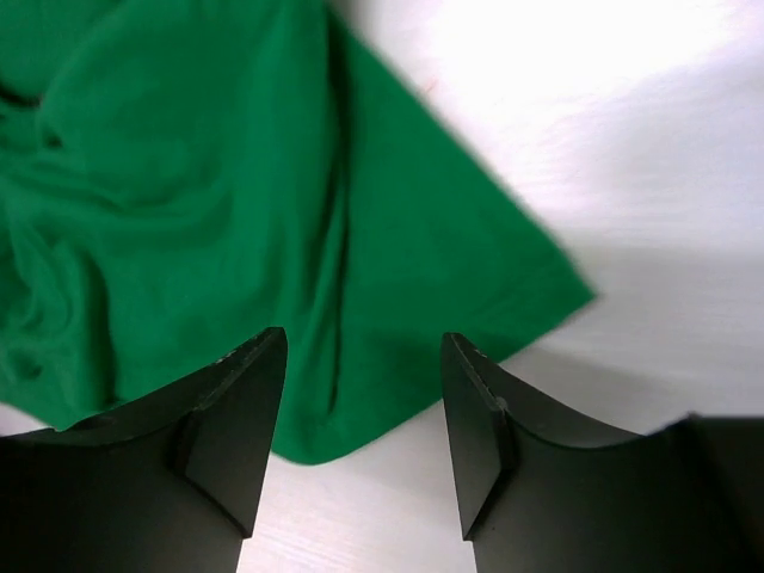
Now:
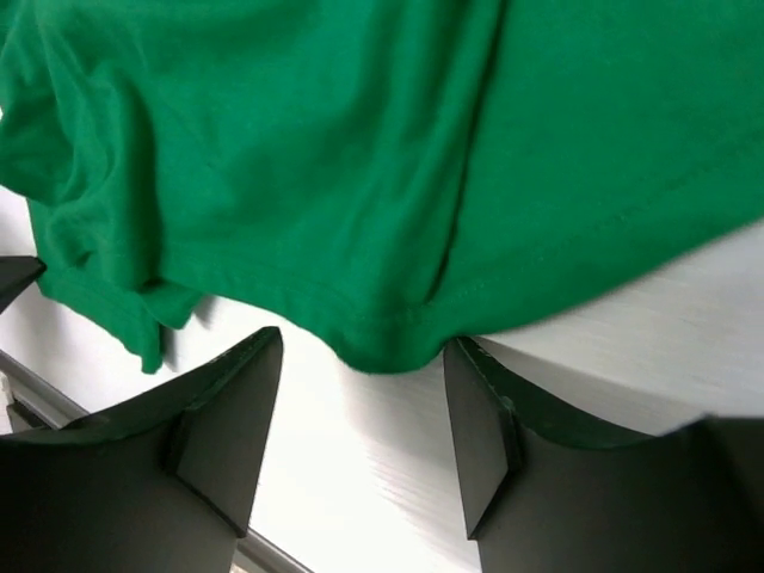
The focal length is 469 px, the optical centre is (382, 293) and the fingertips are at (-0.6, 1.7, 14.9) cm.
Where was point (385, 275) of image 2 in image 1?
[296, 398]
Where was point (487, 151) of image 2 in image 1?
[349, 320]
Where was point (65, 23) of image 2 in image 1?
[35, 220]
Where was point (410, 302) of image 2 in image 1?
[316, 414]
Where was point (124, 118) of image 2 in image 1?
[83, 280]
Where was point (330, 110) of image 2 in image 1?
[245, 294]
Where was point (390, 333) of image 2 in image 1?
[304, 439]
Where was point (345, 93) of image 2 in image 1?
[252, 284]
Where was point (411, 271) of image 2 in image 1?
[312, 396]
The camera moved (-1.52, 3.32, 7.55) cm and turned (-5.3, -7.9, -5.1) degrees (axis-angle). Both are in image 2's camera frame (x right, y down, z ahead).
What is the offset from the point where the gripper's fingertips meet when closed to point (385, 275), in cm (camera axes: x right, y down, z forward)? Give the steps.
Same point in image 1: (296, 398)
Lens distortion: small
Without the rotation = (296, 398) rotated by (5.3, 7.9, 5.1) degrees = (356, 347)
Disparity in y = 347 - 275 = 72 px
Pixels from centre = 347 - 293 = 54 px
Depth = (focal length · move down - pixels from centre · move ahead) / disparity = (469 · 3.32 - 54 · 7.55) / 72 = (1557.08 - 407.7) / 72 = 1149.38 / 72 = 16.0 cm
Right of the camera = (x - centre x) · depth / focal length = (385 - 382) · 16.0 / 469 = 0.1 cm
Down from the camera = (y - centre y) · depth / focal length = (275 - 293) · 16.0 / 469 = -0.6 cm
Offset = (right, down, depth) - fingertips = (0.1, -0.6, 16.0) - (-0.6, 1.7, 14.9) = (0.7, -2.3, 1.1) cm
Between the fingers? no
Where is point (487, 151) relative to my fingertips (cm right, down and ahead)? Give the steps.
Same point in image 1: (349, 320)
Lens distortion: small
Without the rotation = (349, 320) rotated by (5.3, 7.9, 5.1) degrees = (413, 276)
Disparity in y = 276 - 151 = 125 px
Pixels from centre = 276 - 293 = -17 px
Depth = (focal length · move down - pixels from centre · move ahead) / disparity = (469 · 3.32 - (-17) · 7.55) / 125 = (1557.08 - (-128.35)) / 125 = 1685.43 / 125 = 13.5 cm
Right of the camera = (x - centre x) · depth / focal length = (487 - 382) · 13.5 / 469 = 3.0 cm
Down from the camera = (y - centre y) · depth / focal length = (151 - 293) · 13.5 / 469 = -4.1 cm
Offset = (right, down, depth) - fingertips = (3.0, -4.1, 13.5) - (-0.6, 1.7, 14.9) = (3.6, -5.8, -1.4) cm
Between the fingers? no
